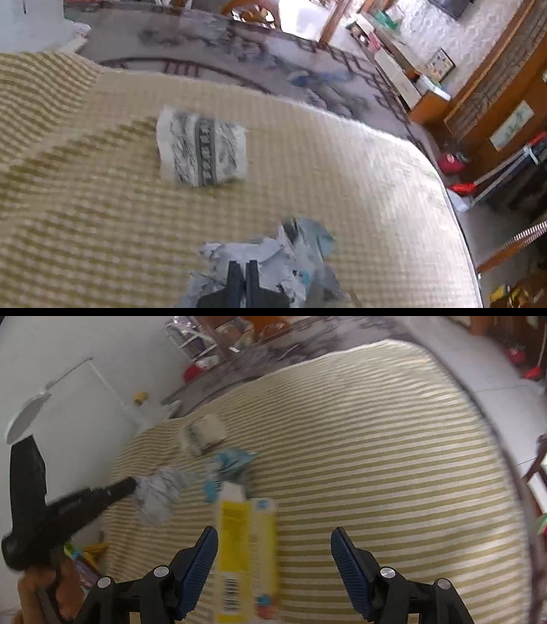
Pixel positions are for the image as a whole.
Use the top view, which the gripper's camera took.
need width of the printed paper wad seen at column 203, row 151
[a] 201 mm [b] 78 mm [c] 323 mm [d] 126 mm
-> b
